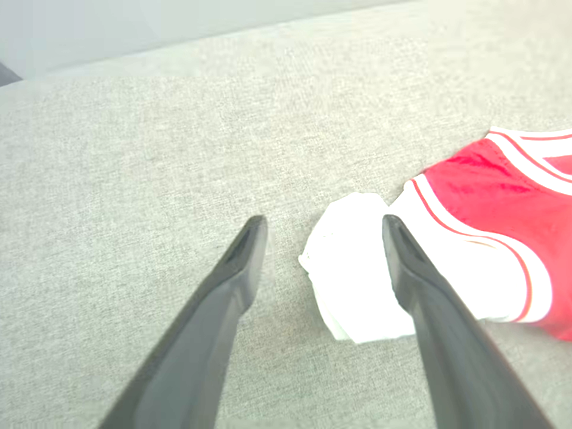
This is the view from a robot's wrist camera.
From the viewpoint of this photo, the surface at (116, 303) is 180 mm away.
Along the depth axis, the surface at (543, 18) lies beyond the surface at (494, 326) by 83 mm.
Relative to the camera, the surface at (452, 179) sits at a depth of 190 mm.
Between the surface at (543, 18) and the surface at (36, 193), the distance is 467 mm.
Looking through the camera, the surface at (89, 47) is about 457 mm away.
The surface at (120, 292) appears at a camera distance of 182 mm.
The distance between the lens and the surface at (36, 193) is 202 mm.
